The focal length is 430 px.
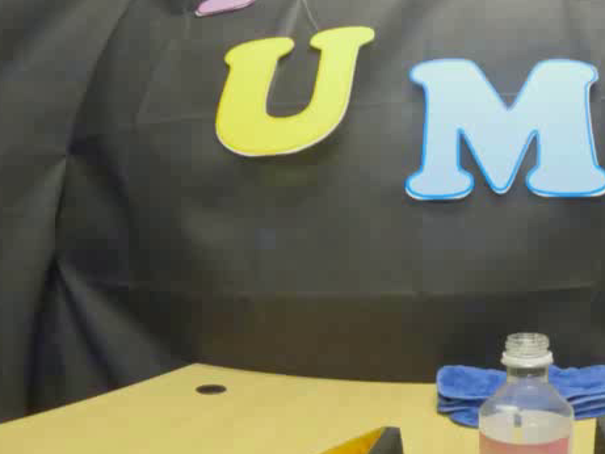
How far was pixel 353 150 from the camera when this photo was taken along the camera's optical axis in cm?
81.0

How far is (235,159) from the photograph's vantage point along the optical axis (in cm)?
91.8

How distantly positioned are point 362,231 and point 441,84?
0.363 m

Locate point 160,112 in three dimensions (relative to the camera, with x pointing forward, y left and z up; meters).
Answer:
(1.046, 0.406, 0.332)

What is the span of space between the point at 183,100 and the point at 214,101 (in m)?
0.113

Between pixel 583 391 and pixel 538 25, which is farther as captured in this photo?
pixel 538 25

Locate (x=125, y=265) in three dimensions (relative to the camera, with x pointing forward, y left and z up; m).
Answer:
(1.034, 0.481, -0.100)

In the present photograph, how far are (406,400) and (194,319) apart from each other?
523mm

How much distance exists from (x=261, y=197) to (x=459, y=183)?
0.404 metres

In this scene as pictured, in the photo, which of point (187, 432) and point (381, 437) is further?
point (187, 432)

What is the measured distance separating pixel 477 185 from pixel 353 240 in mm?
258

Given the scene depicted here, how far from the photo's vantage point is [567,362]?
603 millimetres

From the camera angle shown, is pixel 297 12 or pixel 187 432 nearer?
pixel 187 432

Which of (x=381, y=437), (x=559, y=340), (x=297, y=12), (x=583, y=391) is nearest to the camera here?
(x=381, y=437)

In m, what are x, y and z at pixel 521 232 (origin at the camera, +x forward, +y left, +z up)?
(0.661, -0.381, -0.010)

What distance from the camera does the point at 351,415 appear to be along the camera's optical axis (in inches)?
22.82

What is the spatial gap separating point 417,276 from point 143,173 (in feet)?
2.453

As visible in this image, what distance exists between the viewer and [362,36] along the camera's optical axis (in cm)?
84.5

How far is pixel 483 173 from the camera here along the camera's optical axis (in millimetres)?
701

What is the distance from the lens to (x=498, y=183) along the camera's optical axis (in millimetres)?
687

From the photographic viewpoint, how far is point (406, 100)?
2.578 feet

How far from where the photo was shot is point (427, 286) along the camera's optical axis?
28.40 inches

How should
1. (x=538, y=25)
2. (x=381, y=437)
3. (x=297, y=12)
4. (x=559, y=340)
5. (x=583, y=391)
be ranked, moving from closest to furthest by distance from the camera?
1. (x=381, y=437)
2. (x=583, y=391)
3. (x=559, y=340)
4. (x=538, y=25)
5. (x=297, y=12)
